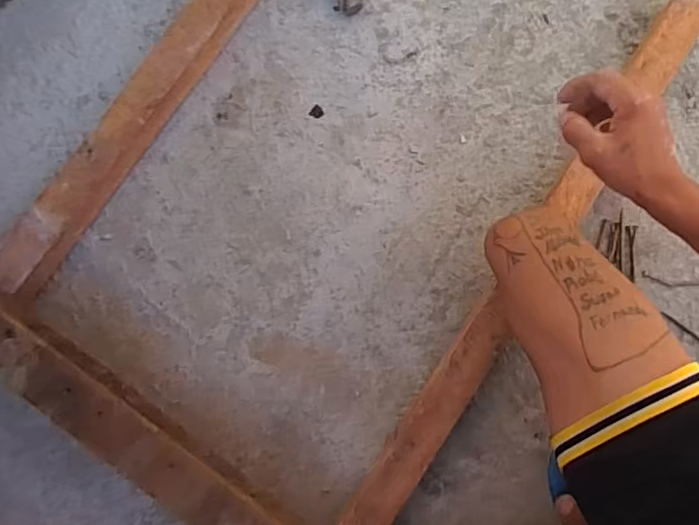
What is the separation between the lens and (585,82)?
1.414 ft

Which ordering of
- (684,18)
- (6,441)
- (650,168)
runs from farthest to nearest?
(6,441)
(684,18)
(650,168)

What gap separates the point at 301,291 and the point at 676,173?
0.459 metres

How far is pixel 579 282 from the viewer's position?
1.582 feet

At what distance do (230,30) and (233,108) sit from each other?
0.103 metres

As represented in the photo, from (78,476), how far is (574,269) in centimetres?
64.9

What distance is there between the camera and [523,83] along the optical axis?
0.681m

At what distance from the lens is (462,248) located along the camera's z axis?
0.686m

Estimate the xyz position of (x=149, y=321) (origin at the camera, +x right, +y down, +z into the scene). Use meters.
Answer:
(-0.243, 0.072, 0.737)

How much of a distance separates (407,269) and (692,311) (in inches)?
14.26

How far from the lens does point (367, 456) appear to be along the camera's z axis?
0.693m

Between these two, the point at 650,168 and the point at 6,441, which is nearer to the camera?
the point at 650,168

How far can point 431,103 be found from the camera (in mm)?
696

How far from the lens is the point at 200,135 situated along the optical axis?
752mm

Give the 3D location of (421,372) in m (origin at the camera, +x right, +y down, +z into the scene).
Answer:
(0.093, 0.137, 0.684)

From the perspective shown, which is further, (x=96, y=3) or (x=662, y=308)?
(x=96, y=3)

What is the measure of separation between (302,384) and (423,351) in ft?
0.508

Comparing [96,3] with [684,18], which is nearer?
[684,18]

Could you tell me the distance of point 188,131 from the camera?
0.748 m

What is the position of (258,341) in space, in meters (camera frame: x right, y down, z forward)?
(-0.108, 0.098, 0.719)

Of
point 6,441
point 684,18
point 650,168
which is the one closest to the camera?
point 650,168

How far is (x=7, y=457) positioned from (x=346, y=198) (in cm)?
50.9

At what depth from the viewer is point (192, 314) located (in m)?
0.734
